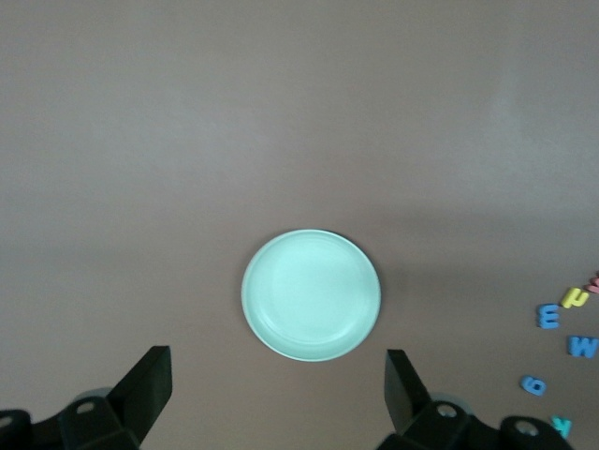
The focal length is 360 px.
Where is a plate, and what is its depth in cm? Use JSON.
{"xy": [311, 288], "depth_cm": 54.7}
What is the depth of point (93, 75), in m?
0.515
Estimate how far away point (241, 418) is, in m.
0.586
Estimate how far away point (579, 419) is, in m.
0.570
